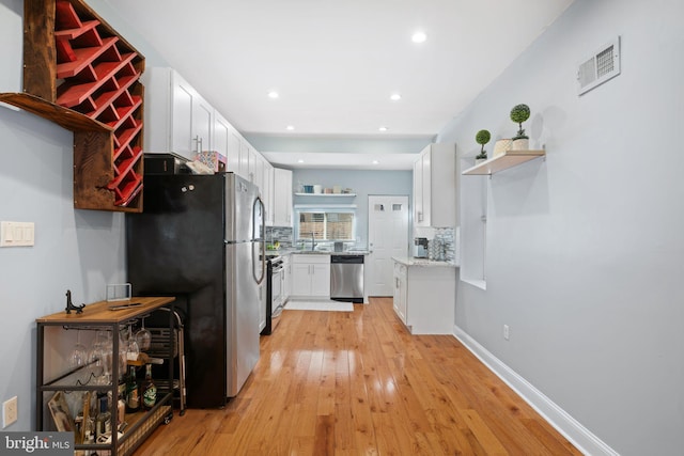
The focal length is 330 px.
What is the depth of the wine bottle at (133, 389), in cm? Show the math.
Edge pixels: (131, 366), (134, 412)
Real span: about 28.8 cm
Span in pixels = sqrt((134 - 131)^2 + (412 - 366)^2) = 46 px
Depth = focal length * real span / span in pixels = 330 * 28.8 / 46 = 206.6 cm
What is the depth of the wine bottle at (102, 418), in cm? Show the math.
Edge pixels: (102, 394), (103, 434)
Real span: about 22.5 cm
Span in pixels = sqrt((103 - 102)^2 + (434 - 394)^2) = 40 px
Depth = focal length * real span / span in pixels = 330 * 22.5 / 40 = 185.6 cm
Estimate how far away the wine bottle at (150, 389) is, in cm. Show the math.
Edge pixels: (150, 363), (148, 409)
Real span: about 29.7 cm
Span in pixels = sqrt((150 - 148)^2 + (409 - 363)^2) = 46 px
Depth = focal length * real span / span in pixels = 330 * 29.7 / 46 = 213.1 cm
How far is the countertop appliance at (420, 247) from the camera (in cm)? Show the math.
Edge pixels: (420, 237), (420, 258)
Real span: about 33.4 cm
Span in pixels = 258 - 237 = 21 px
Depth = focal length * real span / span in pixels = 330 * 33.4 / 21 = 524.9 cm
